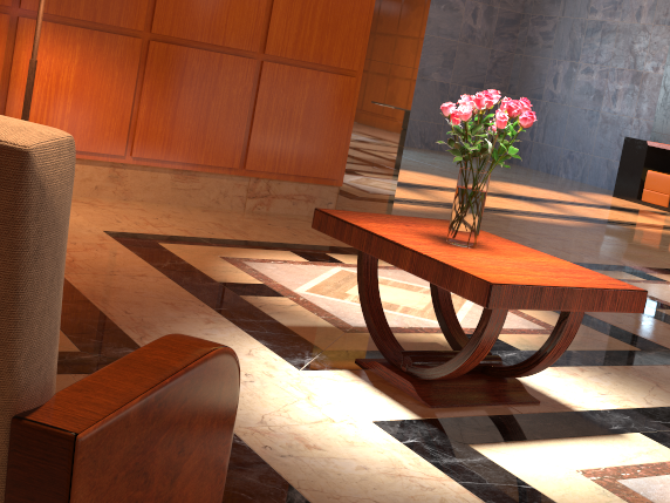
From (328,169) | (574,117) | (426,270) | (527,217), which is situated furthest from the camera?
(574,117)

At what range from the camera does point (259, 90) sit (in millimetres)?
7101

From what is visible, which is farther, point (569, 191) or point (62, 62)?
point (569, 191)

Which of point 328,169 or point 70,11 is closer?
point 70,11

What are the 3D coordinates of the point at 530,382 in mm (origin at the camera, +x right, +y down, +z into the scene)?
(789, 531, 4182)

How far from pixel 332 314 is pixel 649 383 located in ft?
4.74

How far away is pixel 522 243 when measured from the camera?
8.12 m

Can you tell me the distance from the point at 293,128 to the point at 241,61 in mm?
613

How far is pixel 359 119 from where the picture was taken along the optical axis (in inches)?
299

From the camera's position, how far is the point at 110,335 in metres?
3.89

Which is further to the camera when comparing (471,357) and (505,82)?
(505,82)

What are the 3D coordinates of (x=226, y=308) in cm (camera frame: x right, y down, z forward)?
(-46, 24, 455)

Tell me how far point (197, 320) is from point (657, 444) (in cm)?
186

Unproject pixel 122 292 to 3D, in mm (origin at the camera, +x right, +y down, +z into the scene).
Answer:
(-896, 170, 4534)

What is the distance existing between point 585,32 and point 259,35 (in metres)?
10.3

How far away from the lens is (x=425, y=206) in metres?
9.33

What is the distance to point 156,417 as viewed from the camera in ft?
5.44

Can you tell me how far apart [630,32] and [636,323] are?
1051 cm

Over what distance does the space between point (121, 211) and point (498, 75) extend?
39.5 feet

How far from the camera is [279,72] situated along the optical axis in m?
7.14

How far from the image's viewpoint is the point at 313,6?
7.14 meters

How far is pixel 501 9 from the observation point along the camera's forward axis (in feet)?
56.2

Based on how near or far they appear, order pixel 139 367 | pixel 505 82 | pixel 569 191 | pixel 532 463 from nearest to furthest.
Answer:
1. pixel 139 367
2. pixel 532 463
3. pixel 569 191
4. pixel 505 82
